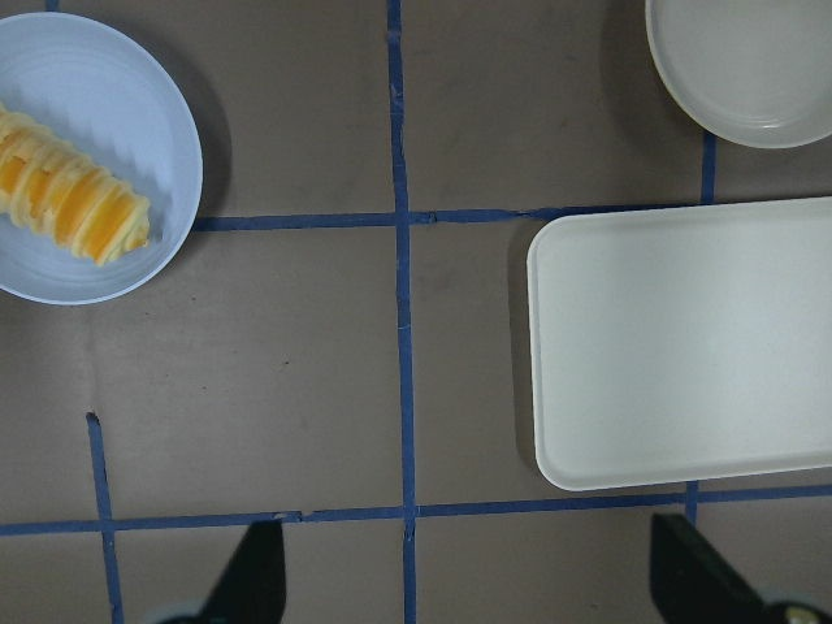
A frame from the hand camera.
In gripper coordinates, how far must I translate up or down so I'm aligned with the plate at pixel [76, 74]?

20.3 centimetres up.

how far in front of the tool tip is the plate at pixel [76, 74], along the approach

Roughly 29.2 centimetres.

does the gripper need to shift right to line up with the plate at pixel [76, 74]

No.

